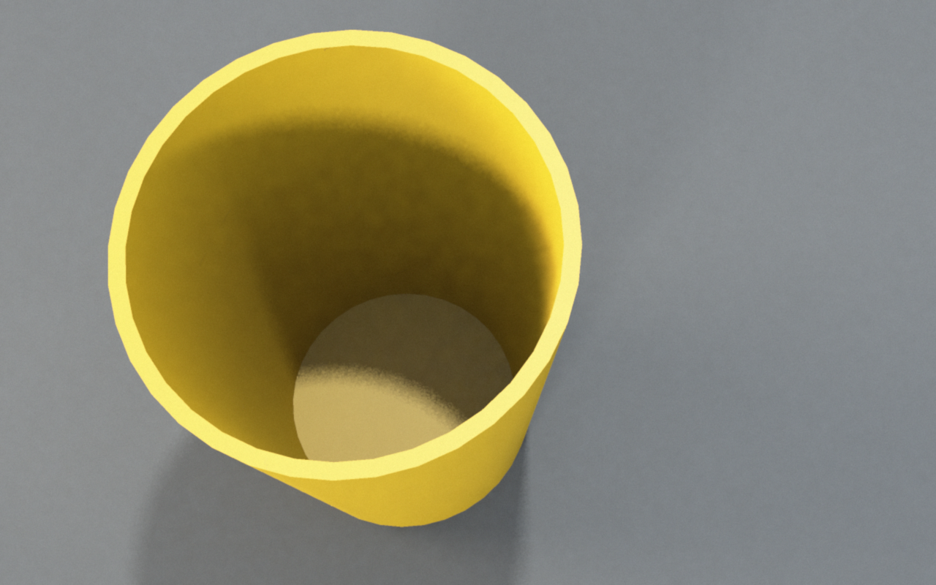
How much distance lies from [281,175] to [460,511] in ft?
0.304

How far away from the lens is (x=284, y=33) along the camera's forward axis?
1.404 ft

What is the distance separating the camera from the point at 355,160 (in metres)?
0.342

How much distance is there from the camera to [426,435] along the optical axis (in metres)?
0.390

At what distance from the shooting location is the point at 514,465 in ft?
1.282

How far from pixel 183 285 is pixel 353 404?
0.261 feet

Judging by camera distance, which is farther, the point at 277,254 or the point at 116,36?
the point at 116,36

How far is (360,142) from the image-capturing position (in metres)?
0.336

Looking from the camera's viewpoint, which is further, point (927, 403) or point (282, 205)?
point (927, 403)

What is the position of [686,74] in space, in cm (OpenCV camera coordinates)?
(5.3, -5.3, 41.8)

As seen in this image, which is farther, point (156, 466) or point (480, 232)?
point (156, 466)

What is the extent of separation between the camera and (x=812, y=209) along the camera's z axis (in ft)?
1.329

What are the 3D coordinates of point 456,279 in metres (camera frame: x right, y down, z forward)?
(-0.003, -0.003, 0.385)

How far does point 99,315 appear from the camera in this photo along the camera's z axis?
408mm

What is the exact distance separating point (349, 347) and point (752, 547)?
10.1cm

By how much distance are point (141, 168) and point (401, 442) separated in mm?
113

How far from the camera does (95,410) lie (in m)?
0.401
